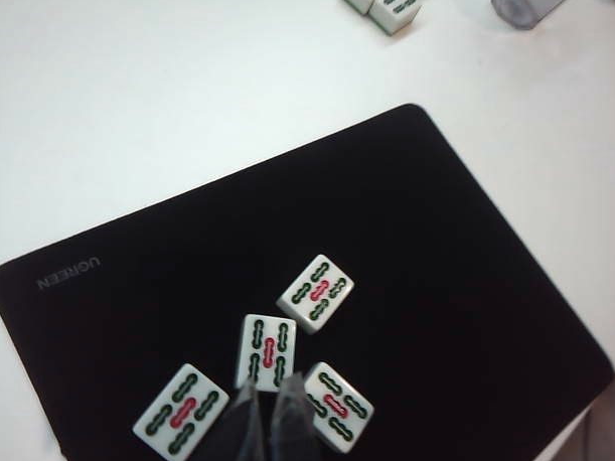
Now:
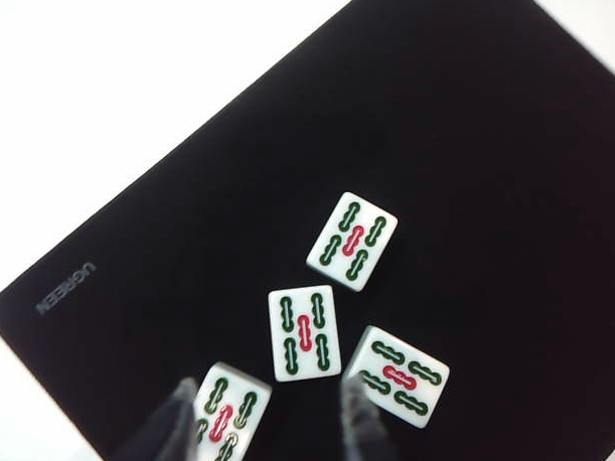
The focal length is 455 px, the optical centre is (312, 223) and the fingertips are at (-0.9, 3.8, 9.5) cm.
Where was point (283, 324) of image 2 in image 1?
[253, 341]
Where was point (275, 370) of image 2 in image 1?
[237, 378]
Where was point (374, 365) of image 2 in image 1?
[318, 392]
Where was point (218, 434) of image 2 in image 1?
[179, 421]
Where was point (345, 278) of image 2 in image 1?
[309, 317]
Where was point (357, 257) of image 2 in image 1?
[321, 303]
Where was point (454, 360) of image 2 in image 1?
[379, 402]
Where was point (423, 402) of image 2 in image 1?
[350, 430]
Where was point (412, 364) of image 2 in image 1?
[347, 397]
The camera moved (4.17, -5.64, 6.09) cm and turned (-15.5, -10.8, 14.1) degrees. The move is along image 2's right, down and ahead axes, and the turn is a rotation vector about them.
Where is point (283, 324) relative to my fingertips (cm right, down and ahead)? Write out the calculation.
Match in image 1: (253, 341)
Lens distortion: small
Without the rotation = (253, 341) rotated by (15.5, 10.8, -14.1) degrees = (354, 216)
Parallax in y = 216 − 324 = -108 px
Pixels from centre = 216 − 223 = -7 px
Depth = (focal length × move down − pixels from centre × move ahead) ÷ parallax = (455 × (-5.64) − (-7) × 6.09) ÷ (-108) = (-2566.2 − (-42.63)) ÷ (-108) = -2523.57 ÷ (-108) = 23.4 cm
Right of the camera = (x − centre x) × depth ÷ focal length = (283 − 312) × 23.4 ÷ 455 = -1.5 cm
Down from the camera = (y − centre y) × depth ÷ focal length = (324 − 223) × 23.4 ÷ 455 = 5.2 cm
From the fingertips = (right, down, depth) − fingertips = (-1.5, 5.2, 23.4) − (-0.9, 3.8, 9.5) = (-0.6, 1.4, 13.9) cm
Is that point where the fingertips would close? no
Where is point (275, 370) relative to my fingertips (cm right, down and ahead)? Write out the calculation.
Match in image 1: (237, 378)
Lens distortion: small
Without the rotation = (237, 378) rotated by (15.5, 10.8, -14.1) degrees = (348, 252)
Parallax in y = 252 − 370 = -118 px
Pixels from centre = 252 − 223 = 29 px
Depth = (focal length × move down − pixels from centre × move ahead) ÷ parallax = (455 × (-5.64) − 29 × 6.09) ÷ (-118) = (-2566.2 − 176.61) ÷ (-118) = -2742.81 ÷ (-118) = 23.2 cm
Right of the camera = (x − centre x) × depth ÷ focal length = (275 − 312) × 23.2 ÷ 455 = -1.9 cm
Down from the camera = (y − centre y) × depth ÷ focal length = (370 − 223) × 23.2 ÷ 455 = 7.5 cm
From the fingertips = (right, down, depth) − fingertips = (-1.9, 7.5, 23.2) − (-0.9, 3.8, 9.5) = (-1.0, 3.7, 13.7) cm
Is that point where the fingertips would close? no
